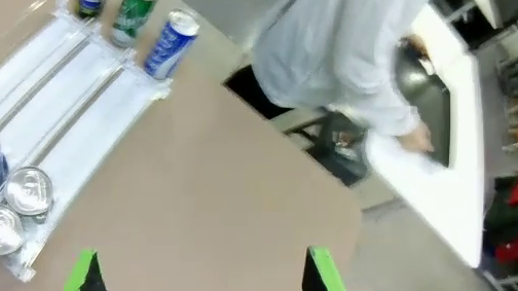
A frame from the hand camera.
### need width of the blue can at pixel <178, 36>
(A) 0.044 metres
(B) 0.144 metres
(C) 0.066 metres
(D) 0.097 metres
A

